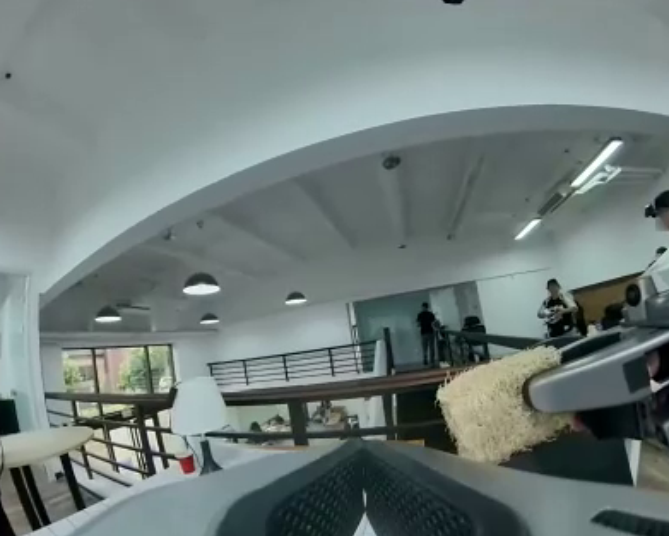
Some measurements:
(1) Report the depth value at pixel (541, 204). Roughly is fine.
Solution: about 453 cm
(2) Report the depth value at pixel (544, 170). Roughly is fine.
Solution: about 362 cm
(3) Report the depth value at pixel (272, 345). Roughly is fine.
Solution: about 692 cm
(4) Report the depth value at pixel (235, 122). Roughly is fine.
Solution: about 153 cm
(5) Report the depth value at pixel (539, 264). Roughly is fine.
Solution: about 551 cm
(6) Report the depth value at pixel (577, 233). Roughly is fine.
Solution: about 471 cm
